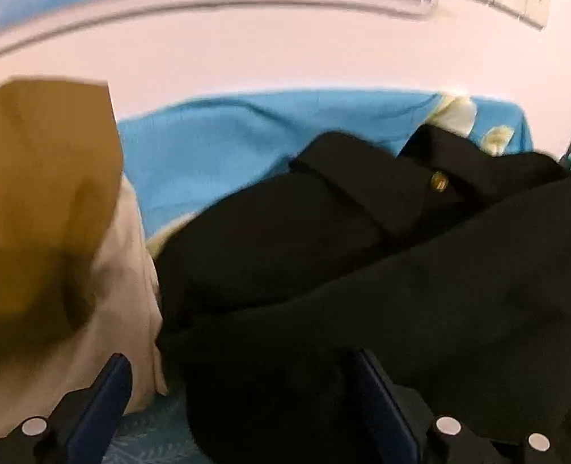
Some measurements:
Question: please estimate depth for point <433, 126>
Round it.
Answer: 29 cm

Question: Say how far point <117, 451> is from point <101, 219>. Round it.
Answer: 10 cm

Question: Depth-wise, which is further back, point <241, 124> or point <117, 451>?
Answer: point <241, 124>

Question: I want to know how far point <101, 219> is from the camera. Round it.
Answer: 12 cm

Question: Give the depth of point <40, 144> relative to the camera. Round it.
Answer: 12 cm

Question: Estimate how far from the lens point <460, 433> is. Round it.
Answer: 7 cm

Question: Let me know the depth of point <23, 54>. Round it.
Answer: 18 cm

